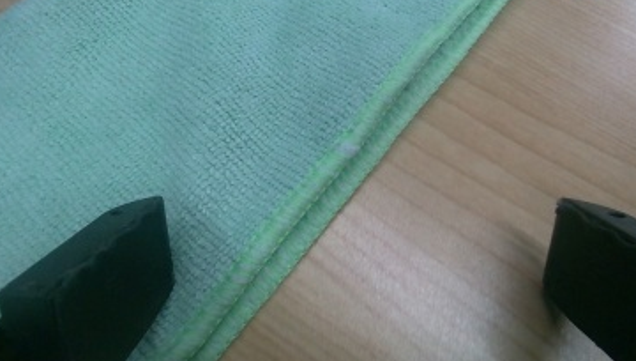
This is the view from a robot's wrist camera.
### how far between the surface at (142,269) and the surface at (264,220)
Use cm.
3.6

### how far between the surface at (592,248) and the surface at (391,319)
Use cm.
4.5

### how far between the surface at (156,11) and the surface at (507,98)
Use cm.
12.1

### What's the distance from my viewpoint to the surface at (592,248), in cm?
7.0

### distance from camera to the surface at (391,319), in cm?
9.2

